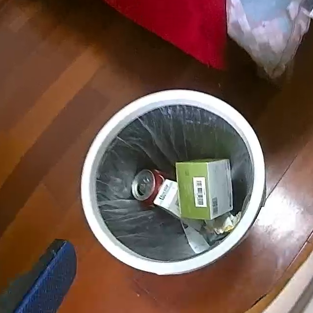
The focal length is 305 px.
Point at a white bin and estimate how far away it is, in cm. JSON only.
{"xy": [172, 264], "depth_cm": 35.3}
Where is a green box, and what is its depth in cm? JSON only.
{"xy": [204, 190], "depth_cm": 44.7}
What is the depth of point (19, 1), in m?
1.158
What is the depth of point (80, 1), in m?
1.037
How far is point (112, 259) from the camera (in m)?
0.638
